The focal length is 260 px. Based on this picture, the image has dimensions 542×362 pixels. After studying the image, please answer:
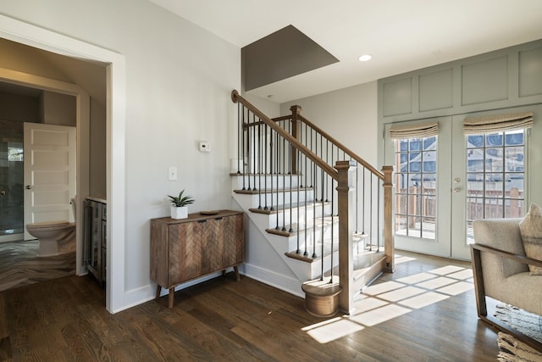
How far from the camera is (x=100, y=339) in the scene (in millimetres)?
1784

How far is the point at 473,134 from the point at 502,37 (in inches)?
43.2

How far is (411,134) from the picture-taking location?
381cm

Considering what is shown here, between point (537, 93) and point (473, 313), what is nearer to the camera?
point (473, 313)

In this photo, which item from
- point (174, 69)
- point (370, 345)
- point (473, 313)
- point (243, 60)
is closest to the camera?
point (370, 345)

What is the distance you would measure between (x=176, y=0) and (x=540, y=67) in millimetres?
3990

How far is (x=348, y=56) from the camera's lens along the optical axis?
3332 millimetres

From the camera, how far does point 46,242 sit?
11.8 ft

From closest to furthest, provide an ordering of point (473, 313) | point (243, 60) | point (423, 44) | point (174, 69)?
1. point (473, 313)
2. point (174, 69)
3. point (423, 44)
4. point (243, 60)

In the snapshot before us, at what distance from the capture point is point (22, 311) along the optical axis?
2.13m

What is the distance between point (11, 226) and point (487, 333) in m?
6.66

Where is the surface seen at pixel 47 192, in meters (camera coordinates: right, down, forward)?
(-3.95, 0.21, 4.65)

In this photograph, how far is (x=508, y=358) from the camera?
1.57 meters

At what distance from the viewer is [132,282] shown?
7.50ft

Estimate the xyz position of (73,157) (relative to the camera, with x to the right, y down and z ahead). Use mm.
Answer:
(-3565, -427, 4734)

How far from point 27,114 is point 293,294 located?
5971 mm

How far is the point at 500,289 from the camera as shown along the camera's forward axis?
1.88 metres

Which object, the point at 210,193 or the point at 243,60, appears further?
the point at 243,60

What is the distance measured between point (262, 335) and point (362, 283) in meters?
1.20

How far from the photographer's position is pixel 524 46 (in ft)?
10.1

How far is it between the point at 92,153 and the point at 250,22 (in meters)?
2.34

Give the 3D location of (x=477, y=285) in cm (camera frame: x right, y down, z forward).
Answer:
(159, 80, 202)

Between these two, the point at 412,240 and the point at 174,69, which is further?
the point at 412,240
